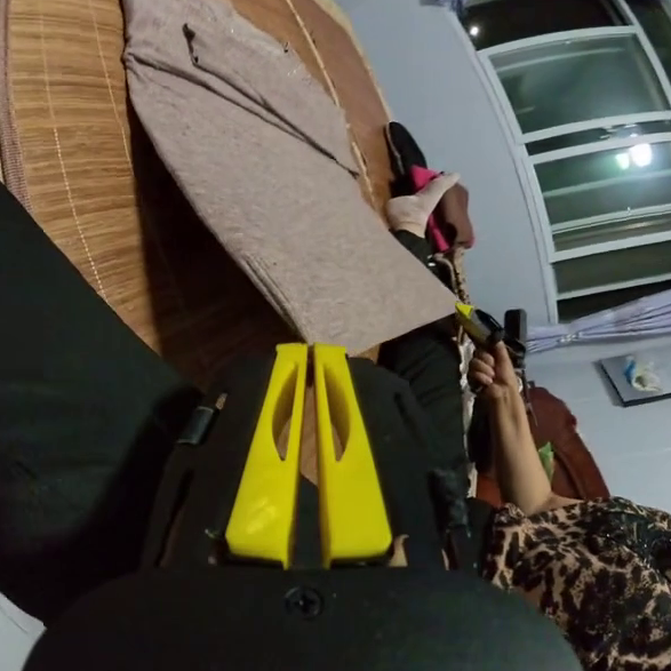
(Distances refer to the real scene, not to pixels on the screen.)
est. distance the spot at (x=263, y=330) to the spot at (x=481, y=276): 9 ft
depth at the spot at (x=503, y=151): 7 ft
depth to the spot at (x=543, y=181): 7 ft
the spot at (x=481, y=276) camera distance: 9 ft
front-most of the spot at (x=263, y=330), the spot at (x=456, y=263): The spot at (x=263, y=330)
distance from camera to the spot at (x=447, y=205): 4 ft
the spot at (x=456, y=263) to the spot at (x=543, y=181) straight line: 6 ft
